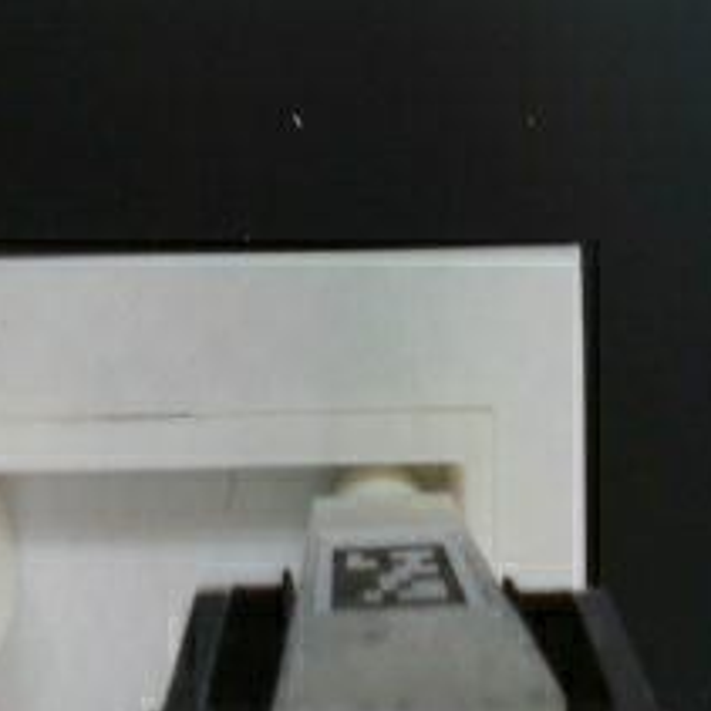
Measured from the camera, the spot at [65, 106] is 145 millimetres away.
Of the two, the spot at [648, 116] and the spot at [217, 389], the farther is the spot at [648, 116].
Comparing how far the spot at [554, 362] and the spot at [375, 156] are from the camera, the nearer is the spot at [554, 362].
In camera coordinates, the spot at [217, 183] has a depth of 146 millimetres.
